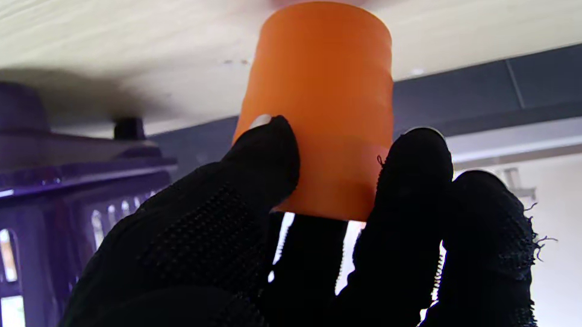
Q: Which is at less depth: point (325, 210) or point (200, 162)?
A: Point (325, 210)
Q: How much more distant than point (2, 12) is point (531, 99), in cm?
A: 34 cm
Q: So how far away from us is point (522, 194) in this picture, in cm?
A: 45 cm
